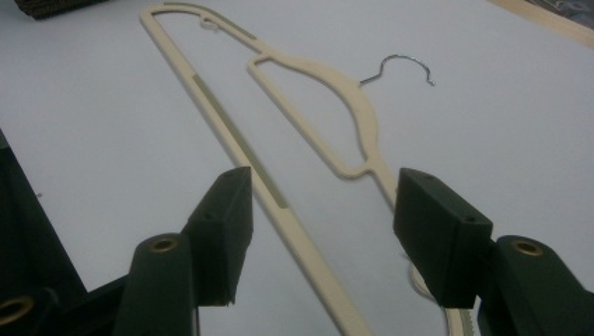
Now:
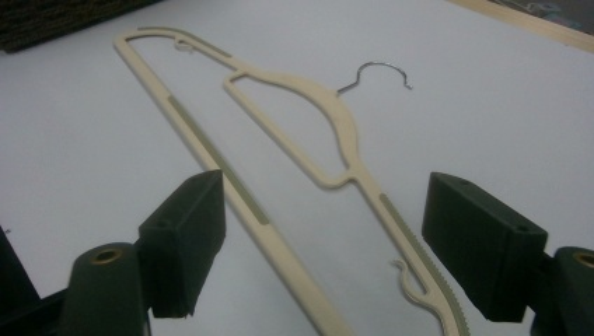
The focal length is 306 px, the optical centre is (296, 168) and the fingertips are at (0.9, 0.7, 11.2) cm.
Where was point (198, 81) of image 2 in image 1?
[222, 62]
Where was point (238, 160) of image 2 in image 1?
[260, 143]
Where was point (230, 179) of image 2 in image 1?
[254, 167]
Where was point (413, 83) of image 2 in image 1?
[436, 79]
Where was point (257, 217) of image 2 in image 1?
[276, 201]
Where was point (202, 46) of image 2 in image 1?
[227, 26]
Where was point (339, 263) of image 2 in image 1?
[353, 251]
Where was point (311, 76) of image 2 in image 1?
[335, 64]
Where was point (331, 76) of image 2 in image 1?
[353, 65]
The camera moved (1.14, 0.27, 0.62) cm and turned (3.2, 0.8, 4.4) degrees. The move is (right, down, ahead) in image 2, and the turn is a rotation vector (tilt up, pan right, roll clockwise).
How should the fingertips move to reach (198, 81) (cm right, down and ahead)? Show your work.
In image 1: (222, 62)
Lens distortion: small
With the camera's turn undone = (222, 62) rotated by (-3.2, -0.8, -4.4) degrees = (212, 86)
Disparity in x = 212 − 198 = 14 px
Pixels from centre = 212 − 296 = -84 px
Depth = (focal length × move right − pixels from centre × move ahead) / disparity = (306 × 1.14 − (-84) × 0.62) / 14 = (348.84 − (-52.08)) / 14 = 400.92 / 14 = 28.6 cm
Right of the camera = (x − centre x) × depth / focal length = (198 − 296) × 28.6 / 306 = -9.2 cm
Down from the camera = (y − centre y) × depth / focal length = (81 − 168) × 28.6 / 306 = -8.1 cm
Offset = (right, down, depth) − fingertips = (-9.2, -8.1, 28.6) − (0.9, 0.7, 11.2) = (-10.1, -8.8, 17.4) cm
Would closing now pinch that exact spot? no
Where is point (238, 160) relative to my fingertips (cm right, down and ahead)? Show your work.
In image 1: (260, 143)
Lens distortion: small
With the camera's turn undone = (260, 143) rotated by (-3.2, -0.8, -4.4) degrees = (255, 163)
Disparity in x = 255 − 238 = 17 px
Pixels from centre = 255 − 296 = -41 px
Depth = (focal length × move right − pixels from centre × move ahead) / disparity = (306 × 1.14 − (-41) × 0.62) / 17 = (348.84 − (-25.42)) / 17 = 374.26 / 17 = 22.0 cm
Right of the camera = (x − centre x) × depth / focal length = (238 − 296) × 22.0 / 306 = -4.2 cm
Down from the camera = (y − centre y) × depth / focal length = (160 − 168) × 22.0 / 306 = -0.6 cm
Offset = (right, down, depth) − fingertips = (-4.2, -0.6, 22.0) − (0.9, 0.7, 11.2) = (-5.1, -1.3, 10.8) cm
Would closing now pinch that exact spot? no
